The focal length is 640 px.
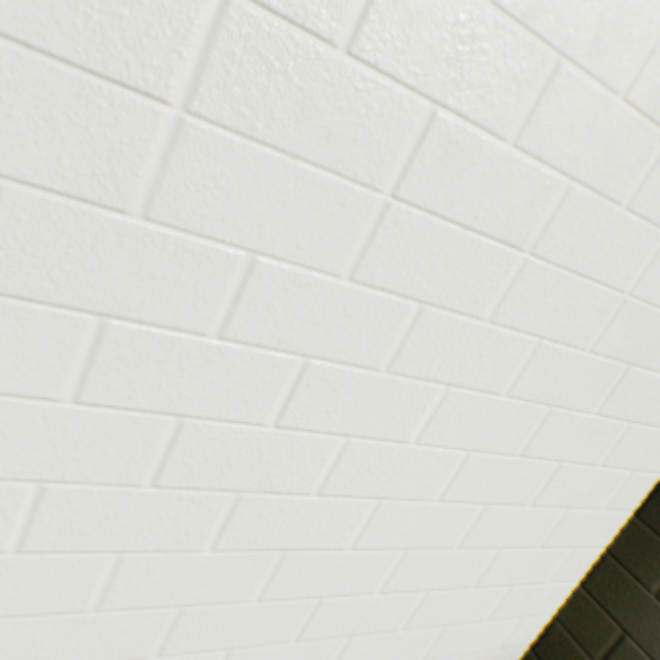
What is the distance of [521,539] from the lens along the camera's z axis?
2.01 meters

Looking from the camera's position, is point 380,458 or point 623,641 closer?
point 380,458

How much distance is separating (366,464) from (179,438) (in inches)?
18.9

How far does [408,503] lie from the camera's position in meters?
1.62

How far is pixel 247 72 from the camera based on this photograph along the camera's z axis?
889 millimetres

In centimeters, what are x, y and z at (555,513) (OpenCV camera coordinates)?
(69, 57, 202)

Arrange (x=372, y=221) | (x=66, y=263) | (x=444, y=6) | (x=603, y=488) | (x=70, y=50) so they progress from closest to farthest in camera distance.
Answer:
(x=70, y=50) < (x=66, y=263) < (x=444, y=6) < (x=372, y=221) < (x=603, y=488)

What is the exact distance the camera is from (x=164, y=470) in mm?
1183

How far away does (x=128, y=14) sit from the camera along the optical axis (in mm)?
781

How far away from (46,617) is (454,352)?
100cm

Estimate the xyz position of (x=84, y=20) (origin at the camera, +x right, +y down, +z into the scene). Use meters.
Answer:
(-0.30, -0.38, 0.76)

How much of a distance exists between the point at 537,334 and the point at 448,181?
1.72 feet

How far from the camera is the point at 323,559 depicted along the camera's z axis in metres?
1.57

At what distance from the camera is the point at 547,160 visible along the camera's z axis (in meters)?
1.25

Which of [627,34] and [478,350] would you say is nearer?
[627,34]

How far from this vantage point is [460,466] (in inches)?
64.7

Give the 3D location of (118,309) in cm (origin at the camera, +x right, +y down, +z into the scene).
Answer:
(-33, -3, 97)

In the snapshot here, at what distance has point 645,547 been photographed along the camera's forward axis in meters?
2.23

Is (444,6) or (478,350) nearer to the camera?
(444,6)

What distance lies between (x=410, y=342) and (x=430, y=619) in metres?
1.11

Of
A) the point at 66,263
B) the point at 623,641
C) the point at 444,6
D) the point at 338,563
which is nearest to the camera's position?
the point at 66,263

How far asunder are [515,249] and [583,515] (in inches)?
46.5

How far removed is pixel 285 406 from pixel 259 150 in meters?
0.51
